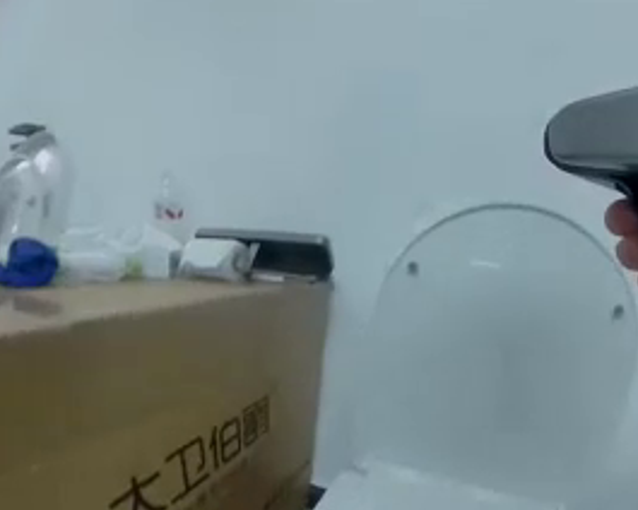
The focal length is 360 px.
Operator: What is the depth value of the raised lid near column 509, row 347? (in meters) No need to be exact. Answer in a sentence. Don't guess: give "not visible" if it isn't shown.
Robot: The distance between the lens and the raised lid near column 509, row 347 is 0.41 m.
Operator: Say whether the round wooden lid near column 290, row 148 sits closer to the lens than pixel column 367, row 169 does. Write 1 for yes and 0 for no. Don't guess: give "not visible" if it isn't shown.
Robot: not visible
